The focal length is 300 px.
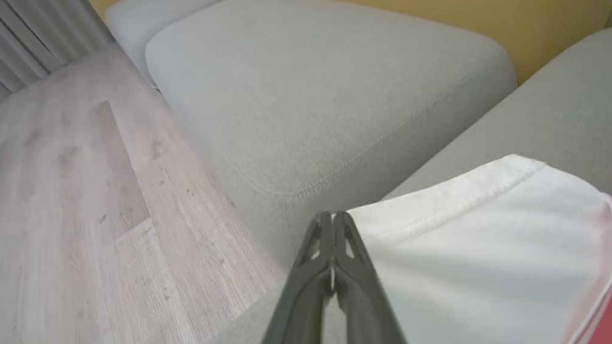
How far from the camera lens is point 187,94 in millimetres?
730

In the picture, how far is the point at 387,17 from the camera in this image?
0.705 m

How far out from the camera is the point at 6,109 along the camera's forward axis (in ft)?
7.662

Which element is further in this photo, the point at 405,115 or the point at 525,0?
the point at 525,0

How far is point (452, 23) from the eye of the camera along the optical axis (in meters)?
0.664

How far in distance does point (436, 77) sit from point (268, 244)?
15.47 inches

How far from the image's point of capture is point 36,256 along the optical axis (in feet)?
3.353

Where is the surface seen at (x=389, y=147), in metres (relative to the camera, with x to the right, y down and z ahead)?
(0.125, -0.037, 0.440)

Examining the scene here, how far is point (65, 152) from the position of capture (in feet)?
4.946

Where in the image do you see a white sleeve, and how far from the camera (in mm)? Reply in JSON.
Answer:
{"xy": [487, 257], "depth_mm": 225}

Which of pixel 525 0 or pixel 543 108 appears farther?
pixel 525 0

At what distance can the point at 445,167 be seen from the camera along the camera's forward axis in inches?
13.37

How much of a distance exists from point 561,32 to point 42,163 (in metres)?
2.028

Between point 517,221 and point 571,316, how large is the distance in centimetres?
8.3

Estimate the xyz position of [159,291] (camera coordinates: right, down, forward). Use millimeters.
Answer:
(-384, 316, 779)

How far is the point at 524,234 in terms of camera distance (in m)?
0.233

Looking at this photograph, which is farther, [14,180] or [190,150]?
[14,180]

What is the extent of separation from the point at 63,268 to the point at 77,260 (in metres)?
0.048
